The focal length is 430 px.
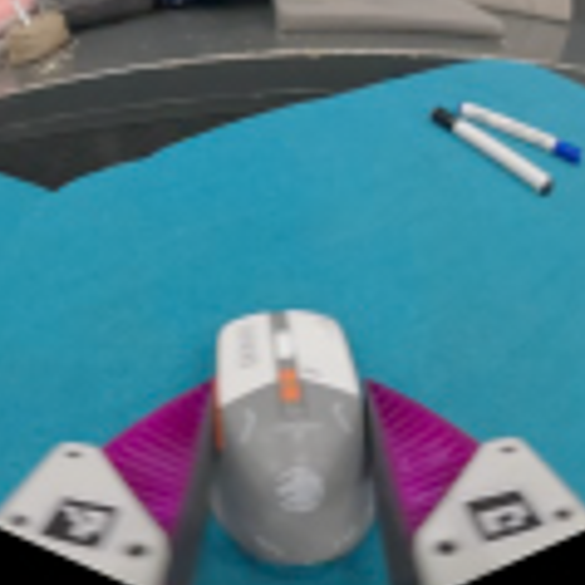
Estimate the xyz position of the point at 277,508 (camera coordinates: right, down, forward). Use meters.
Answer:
(-0.005, 0.068, 0.122)

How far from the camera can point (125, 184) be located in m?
0.338

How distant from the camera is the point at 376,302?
0.820ft

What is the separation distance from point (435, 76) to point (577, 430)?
1.608 feet

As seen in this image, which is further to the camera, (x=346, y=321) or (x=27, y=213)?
(x=27, y=213)

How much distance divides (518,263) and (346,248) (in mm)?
122

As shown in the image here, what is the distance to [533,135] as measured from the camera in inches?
14.63

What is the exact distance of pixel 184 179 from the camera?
339mm

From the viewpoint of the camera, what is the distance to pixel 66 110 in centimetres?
58.6

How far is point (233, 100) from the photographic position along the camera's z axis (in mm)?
616

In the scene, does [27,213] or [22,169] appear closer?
[27,213]

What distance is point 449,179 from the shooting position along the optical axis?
33.2 centimetres

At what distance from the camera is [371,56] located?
1.907 ft

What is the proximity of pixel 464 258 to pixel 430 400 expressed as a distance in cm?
11.1

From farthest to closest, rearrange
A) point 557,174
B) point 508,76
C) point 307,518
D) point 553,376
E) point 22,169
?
1. point 22,169
2. point 508,76
3. point 557,174
4. point 553,376
5. point 307,518

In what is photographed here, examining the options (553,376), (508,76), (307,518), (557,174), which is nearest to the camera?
(307,518)

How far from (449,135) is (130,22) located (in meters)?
0.810

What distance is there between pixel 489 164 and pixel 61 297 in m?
0.363

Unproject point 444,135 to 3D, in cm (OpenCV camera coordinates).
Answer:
(15.1, -15.1, 38.5)

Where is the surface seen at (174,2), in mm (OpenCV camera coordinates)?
(-295, -693, 845)

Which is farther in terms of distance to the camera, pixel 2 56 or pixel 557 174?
pixel 2 56

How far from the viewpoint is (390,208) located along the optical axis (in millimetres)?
307

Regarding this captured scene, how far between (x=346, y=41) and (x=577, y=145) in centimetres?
40.9
